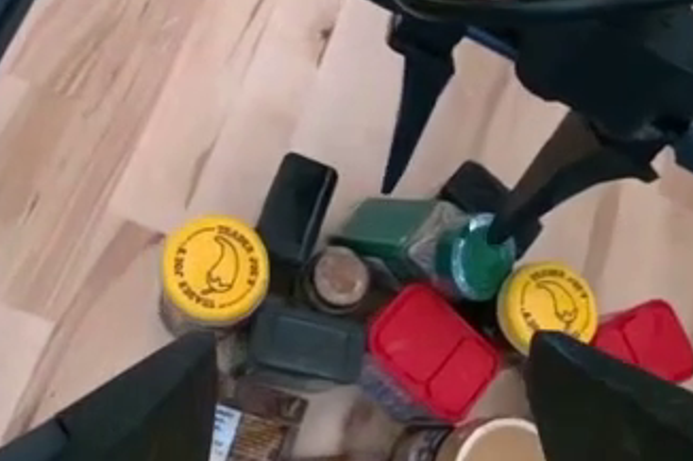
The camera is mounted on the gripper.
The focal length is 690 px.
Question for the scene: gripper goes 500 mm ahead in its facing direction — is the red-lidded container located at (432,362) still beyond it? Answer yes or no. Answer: no
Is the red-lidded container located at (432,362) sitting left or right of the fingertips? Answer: right
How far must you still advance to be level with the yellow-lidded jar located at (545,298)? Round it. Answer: 21 cm
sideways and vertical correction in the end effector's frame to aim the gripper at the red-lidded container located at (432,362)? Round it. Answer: right by 5 cm / down by 12 cm
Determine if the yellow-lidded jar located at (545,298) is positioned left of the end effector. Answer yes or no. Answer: no
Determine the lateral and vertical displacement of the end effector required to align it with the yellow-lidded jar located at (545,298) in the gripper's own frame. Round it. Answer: right by 10 cm / down by 9 cm
